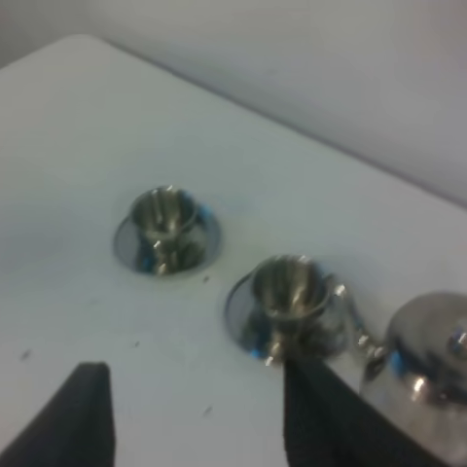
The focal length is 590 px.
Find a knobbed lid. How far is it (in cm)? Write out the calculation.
Pixel: (435, 341)
Edge pixels: (435, 293), (435, 401)
Size in pixels = 401 - 293 = 108 px
Real size ≈ 6.3 cm
Depth = focal length * real size / size in pixels = 590 * 6.3 / 108 = 34.4 cm
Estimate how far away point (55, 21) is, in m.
0.901
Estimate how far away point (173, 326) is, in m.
0.486
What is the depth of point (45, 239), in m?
0.572
